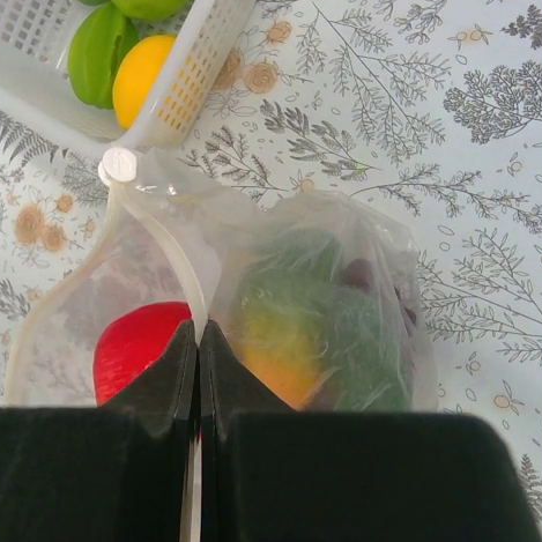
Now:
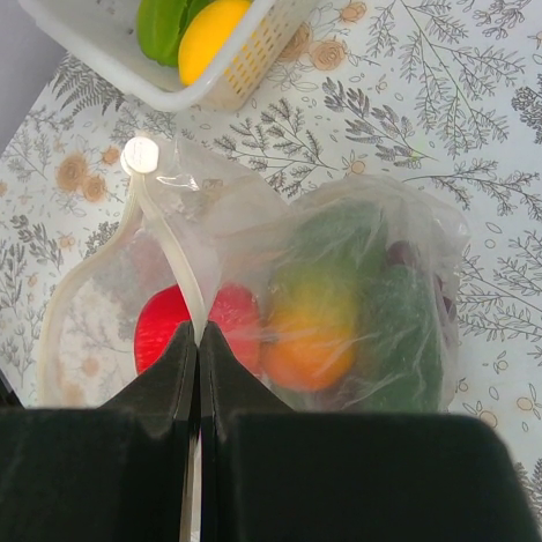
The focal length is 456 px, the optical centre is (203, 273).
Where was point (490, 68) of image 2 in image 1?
[418, 73]
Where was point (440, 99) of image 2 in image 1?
[376, 109]
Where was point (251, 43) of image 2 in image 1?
[180, 81]
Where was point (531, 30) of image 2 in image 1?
[450, 32]
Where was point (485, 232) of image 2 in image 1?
[439, 236]
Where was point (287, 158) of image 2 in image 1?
[236, 185]
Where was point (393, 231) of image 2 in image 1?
[348, 248]
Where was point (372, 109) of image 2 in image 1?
[312, 126]
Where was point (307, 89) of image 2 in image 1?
[246, 114]
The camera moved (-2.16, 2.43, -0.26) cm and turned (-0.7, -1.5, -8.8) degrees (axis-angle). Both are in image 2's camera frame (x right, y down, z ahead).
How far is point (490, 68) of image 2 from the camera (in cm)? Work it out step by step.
In image 1: (418, 73)
Lens distortion: small
With the camera's turn undone = (418, 73) rotated by (0.7, 1.5, 8.8) degrees = (463, 100)
Shift in y = 100 - 68 = 32 px
Pixels from centre = 100 - 273 = -173 px
Depth = (focal length × move down - pixels from centre × move ahead) / shift = (456 × 2.43 - (-173) × (-0.26)) / 32 = (1108.08 - 44.98) / 32 = 1063.1 / 32 = 33.2 cm
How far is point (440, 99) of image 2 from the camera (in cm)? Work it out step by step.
In image 1: (376, 109)
Lens distortion: small
With the camera's turn undone = (376, 109) rotated by (0.7, 1.5, 8.8) degrees = (414, 131)
Shift in y = 131 - 99 = 32 px
Pixels from centre = 131 - 273 = -142 px
Depth = (focal length × move down - pixels from centre × move ahead) / shift = (456 × 2.43 - (-142) × (-0.26)) / 32 = (1108.08 - 36.92) / 32 = 1071.16 / 32 = 33.5 cm
